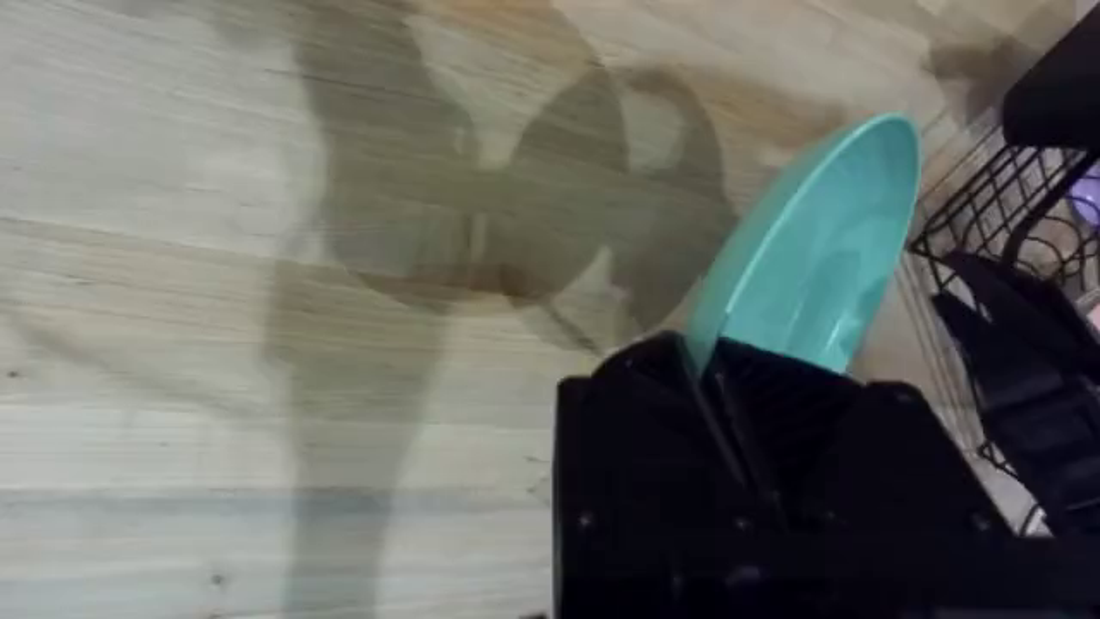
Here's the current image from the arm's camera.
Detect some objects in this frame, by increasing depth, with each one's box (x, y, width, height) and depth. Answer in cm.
1. black wire basket: [909, 134, 191, 165], 57.3 cm
2. purple object: [1069, 167, 31, 60], 59.5 cm

